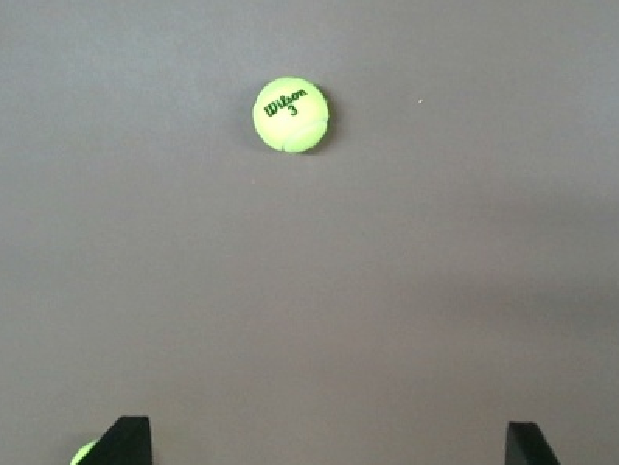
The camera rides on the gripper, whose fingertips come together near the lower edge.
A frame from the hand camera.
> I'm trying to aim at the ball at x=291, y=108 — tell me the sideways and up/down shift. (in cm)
Left by 5.7 centimeters, up by 13.5 centimeters.
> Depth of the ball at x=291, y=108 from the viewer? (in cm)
53.5 centimeters.
